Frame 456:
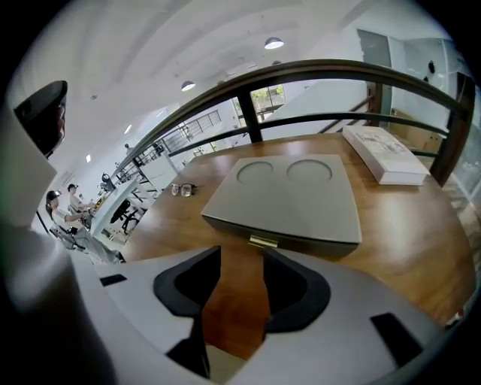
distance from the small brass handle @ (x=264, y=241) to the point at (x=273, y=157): 18.7 cm
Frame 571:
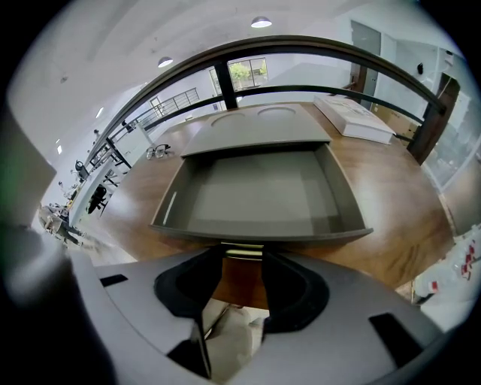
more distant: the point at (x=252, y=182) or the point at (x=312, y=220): the point at (x=252, y=182)
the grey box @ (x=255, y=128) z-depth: 15.6 cm
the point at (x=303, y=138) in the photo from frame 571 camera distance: 12.8 cm
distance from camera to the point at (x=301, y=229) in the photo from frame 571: 10.7 cm
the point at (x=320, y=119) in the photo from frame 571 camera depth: 26.2 cm
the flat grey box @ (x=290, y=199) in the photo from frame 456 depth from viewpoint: 16.3 cm
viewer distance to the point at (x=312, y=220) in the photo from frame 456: 12.9 cm
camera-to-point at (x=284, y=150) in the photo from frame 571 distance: 15.8 cm
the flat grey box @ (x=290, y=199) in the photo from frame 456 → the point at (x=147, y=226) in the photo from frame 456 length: 45.4 cm
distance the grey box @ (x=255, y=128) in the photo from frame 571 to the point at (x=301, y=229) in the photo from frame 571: 15.0 cm
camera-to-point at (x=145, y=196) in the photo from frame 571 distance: 22.9 cm
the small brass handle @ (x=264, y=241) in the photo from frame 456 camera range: 15.4 cm
